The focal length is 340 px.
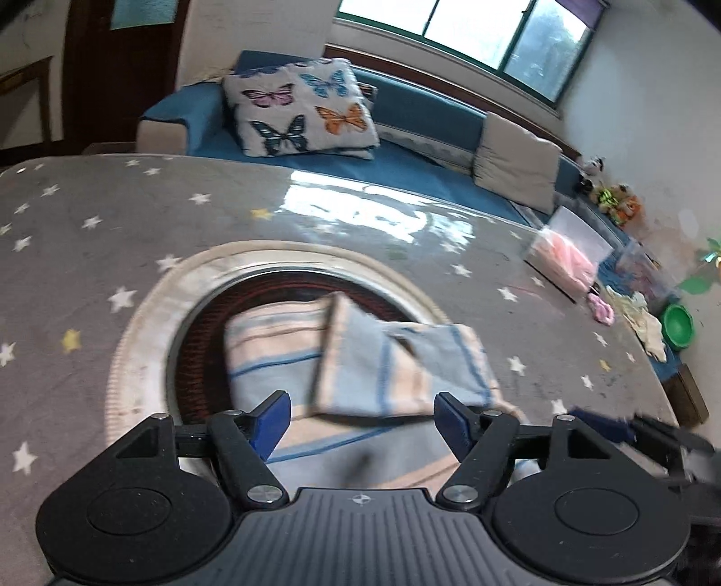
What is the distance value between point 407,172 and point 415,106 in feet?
1.47

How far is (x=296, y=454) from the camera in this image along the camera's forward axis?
0.19 meters

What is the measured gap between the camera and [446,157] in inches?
68.31

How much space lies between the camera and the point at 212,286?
0.28m

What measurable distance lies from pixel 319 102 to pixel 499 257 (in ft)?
3.81

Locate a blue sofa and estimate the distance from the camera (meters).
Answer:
[410,134], 1.624 meters

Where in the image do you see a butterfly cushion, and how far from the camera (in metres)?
[302,108], 1.175 metres

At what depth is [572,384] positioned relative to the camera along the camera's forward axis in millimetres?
344

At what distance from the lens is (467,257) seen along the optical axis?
1.454ft

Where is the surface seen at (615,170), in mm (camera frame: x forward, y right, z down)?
(1741, 1811, -1063)

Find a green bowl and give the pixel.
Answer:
(678, 325)

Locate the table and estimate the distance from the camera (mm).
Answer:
[90, 235], 264 mm

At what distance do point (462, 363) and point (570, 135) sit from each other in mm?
2943

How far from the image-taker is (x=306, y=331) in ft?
0.82

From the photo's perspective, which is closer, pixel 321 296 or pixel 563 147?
pixel 321 296

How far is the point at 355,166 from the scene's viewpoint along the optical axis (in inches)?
52.33

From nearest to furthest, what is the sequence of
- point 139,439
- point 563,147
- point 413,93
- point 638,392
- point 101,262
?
point 139,439, point 101,262, point 638,392, point 413,93, point 563,147

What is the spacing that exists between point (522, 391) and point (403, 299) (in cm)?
15.8

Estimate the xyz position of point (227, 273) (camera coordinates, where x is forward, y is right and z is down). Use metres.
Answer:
(0.294, -0.128, -0.041)

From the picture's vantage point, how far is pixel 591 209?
5.881 ft

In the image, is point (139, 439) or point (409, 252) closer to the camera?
point (139, 439)
